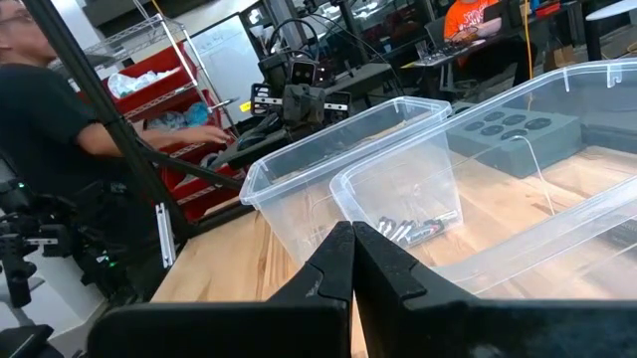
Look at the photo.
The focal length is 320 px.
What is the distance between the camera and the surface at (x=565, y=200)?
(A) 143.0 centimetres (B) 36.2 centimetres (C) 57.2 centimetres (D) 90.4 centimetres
(B) 36.2 centimetres

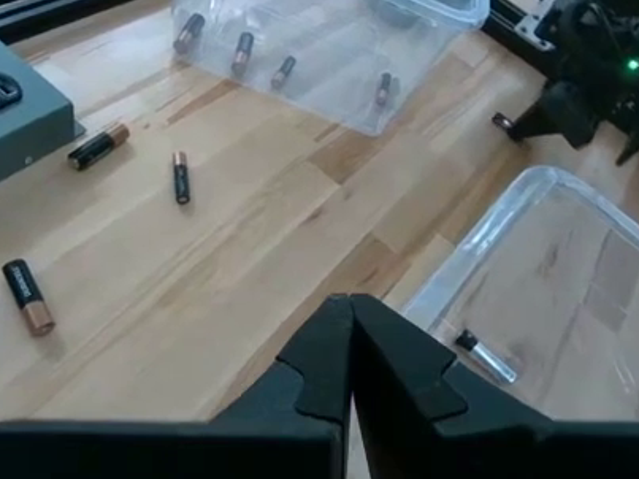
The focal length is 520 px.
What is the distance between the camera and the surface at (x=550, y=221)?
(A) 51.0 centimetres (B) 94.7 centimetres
(A) 51.0 centimetres

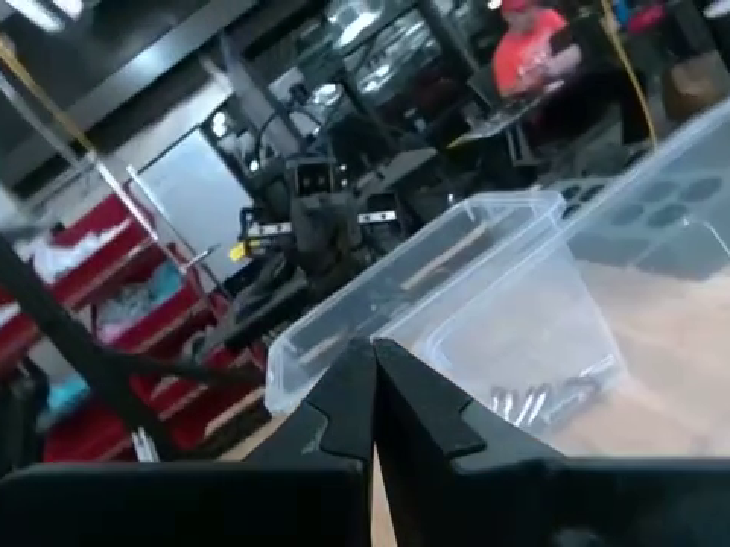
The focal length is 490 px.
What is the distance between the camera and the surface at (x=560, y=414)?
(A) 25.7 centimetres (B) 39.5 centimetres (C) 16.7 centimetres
(B) 39.5 centimetres

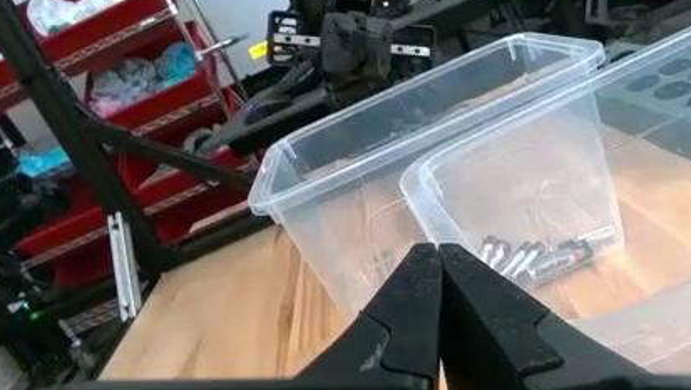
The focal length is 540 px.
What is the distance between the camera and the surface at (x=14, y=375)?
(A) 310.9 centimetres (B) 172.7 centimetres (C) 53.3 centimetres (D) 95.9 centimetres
(A) 310.9 centimetres

